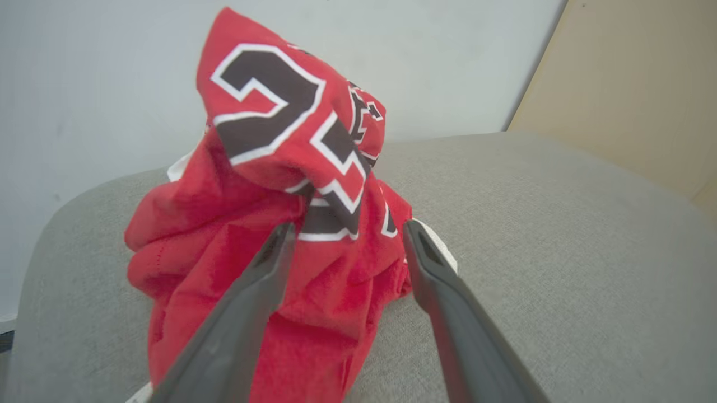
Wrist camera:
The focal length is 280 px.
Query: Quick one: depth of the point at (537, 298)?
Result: 20.4 cm
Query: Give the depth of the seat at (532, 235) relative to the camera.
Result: 26.7 cm
